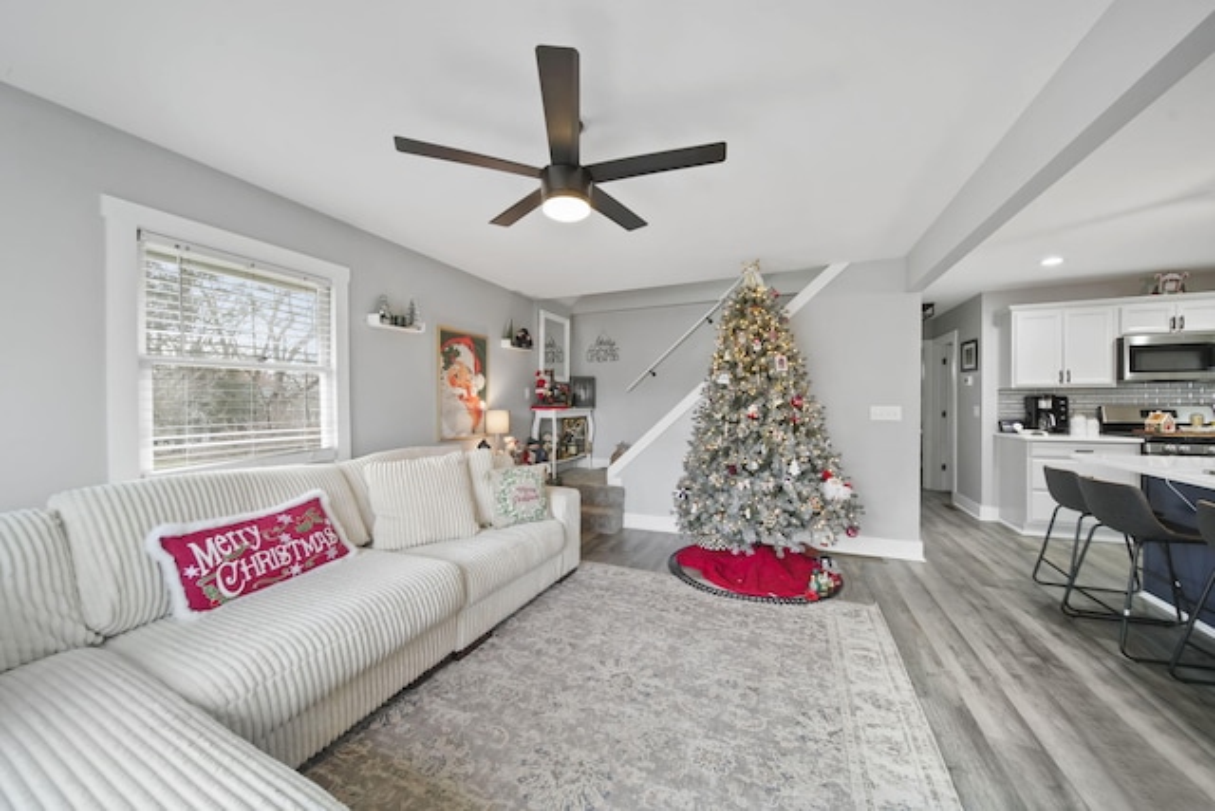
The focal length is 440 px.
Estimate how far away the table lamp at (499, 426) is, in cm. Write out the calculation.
Endpoints: (497, 408), (497, 449)
Physical span ≈ 37.5 cm
Span in the image = 449 - 408 = 41 px
Depth = focal length · physical span / span in the image = 440 · 37.5 / 41 = 402.4 cm
